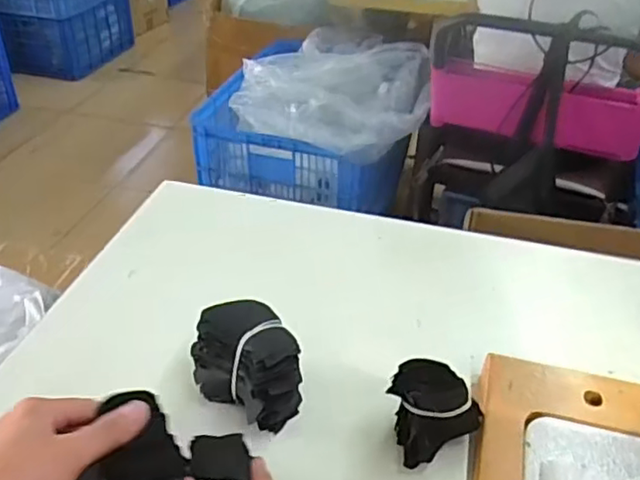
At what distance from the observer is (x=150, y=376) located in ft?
1.726

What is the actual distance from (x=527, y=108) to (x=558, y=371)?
808 mm

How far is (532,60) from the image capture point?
3.889 feet

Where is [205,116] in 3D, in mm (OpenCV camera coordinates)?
(-262, -283, 1416)

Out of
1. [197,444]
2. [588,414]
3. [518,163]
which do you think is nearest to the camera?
[197,444]

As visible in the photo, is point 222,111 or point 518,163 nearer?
point 518,163

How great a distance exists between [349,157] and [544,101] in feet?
1.285

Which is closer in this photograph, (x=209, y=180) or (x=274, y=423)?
(x=274, y=423)

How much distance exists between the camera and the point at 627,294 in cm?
60.7

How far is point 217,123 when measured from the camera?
141.4 centimetres

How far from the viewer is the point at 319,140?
4.213ft

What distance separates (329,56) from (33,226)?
3.974 feet

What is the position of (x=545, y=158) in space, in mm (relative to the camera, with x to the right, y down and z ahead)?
(423, -153, 1159)

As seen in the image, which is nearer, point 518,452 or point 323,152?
point 518,452

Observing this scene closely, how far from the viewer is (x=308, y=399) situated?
51.3cm

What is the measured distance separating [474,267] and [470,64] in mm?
829

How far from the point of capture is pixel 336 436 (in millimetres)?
487

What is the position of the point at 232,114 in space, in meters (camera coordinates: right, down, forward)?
(-0.202, -0.292, 1.434)

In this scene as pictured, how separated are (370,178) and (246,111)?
0.313m

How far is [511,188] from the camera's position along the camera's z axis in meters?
1.248

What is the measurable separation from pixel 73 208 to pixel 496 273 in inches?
74.18

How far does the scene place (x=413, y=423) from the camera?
0.466 m

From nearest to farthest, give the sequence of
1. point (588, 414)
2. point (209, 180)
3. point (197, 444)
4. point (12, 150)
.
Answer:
1. point (197, 444)
2. point (588, 414)
3. point (209, 180)
4. point (12, 150)
